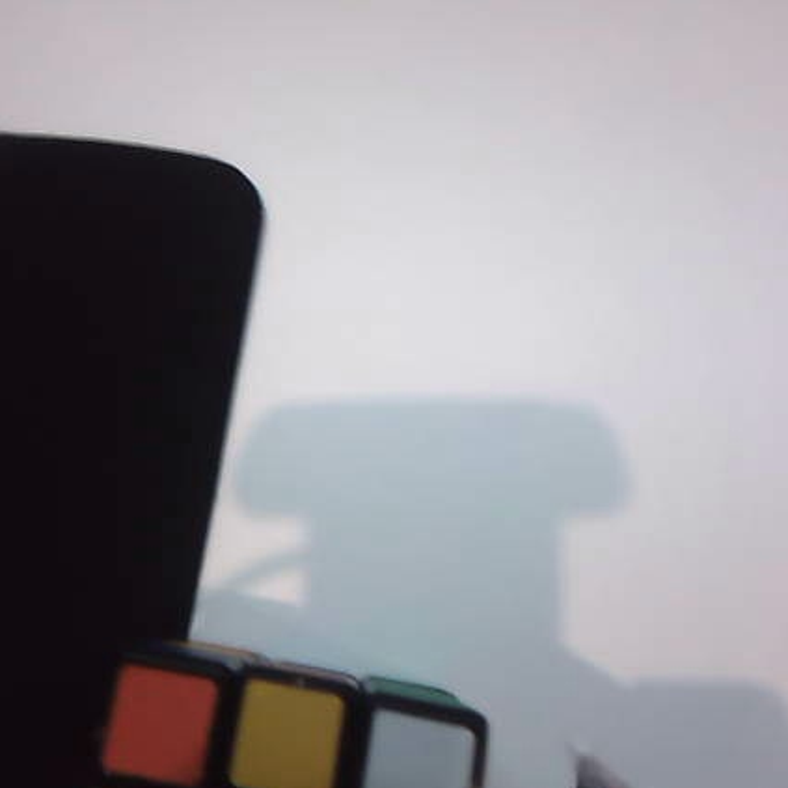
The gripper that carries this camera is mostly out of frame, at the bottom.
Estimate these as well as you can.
how far is the cube at 425,740 off the gripper centerline, left or right? A rough figure will do. Use a full sentence. For the fingers to line up with the cube at 425,740, the hand should shift 24 mm right.
Along the approach vector, what's the offset from the TCP to the cube at 425,740? A rough figure will do. Use a full sentence. Projected onto the approach axis, the distance from the fingertips to the cube at 425,740 comes to 22 mm.
